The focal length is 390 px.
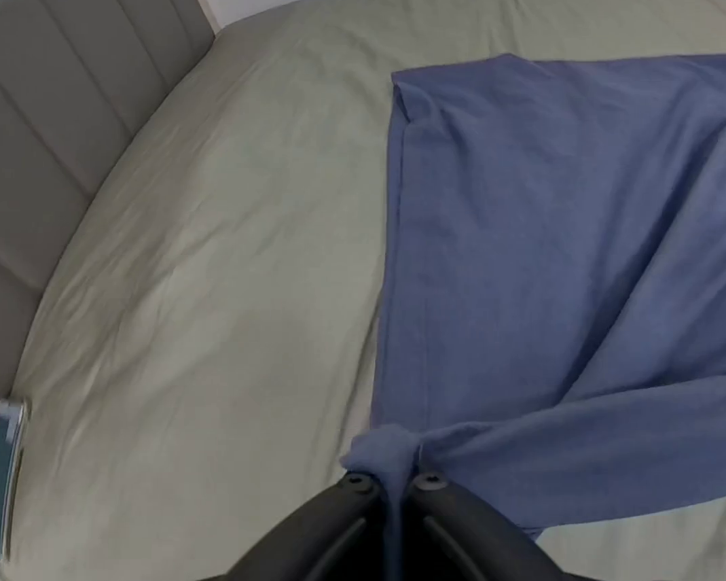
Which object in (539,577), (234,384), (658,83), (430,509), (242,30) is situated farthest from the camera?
(242,30)

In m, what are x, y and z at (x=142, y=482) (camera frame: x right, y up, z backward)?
(-0.149, -0.126, -0.211)

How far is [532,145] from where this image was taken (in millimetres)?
272

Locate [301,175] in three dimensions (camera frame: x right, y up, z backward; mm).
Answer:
(-55, 101, -330)

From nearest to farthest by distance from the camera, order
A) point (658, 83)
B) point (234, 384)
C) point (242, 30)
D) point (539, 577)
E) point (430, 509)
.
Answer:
point (539, 577) < point (430, 509) < point (234, 384) < point (658, 83) < point (242, 30)

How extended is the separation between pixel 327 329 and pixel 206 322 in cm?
9.7

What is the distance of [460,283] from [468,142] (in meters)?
0.132

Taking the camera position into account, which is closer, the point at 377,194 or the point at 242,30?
the point at 377,194

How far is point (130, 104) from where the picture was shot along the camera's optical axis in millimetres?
528

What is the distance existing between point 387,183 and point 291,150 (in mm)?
120

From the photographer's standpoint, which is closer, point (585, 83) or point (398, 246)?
point (398, 246)

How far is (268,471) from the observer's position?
0.198 m

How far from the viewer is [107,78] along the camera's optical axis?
46.9 centimetres

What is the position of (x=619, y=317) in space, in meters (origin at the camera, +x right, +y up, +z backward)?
(0.143, -0.015, -0.185)

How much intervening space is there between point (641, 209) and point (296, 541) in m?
0.276

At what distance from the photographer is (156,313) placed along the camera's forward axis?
0.944ft

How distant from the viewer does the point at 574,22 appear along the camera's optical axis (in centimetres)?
40.6

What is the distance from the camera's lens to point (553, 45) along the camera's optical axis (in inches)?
14.72

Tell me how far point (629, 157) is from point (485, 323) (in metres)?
0.185

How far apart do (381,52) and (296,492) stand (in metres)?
0.491

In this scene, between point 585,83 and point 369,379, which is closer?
point 369,379

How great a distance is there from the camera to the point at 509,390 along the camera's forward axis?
0.617 ft

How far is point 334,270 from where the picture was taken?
0.862 feet
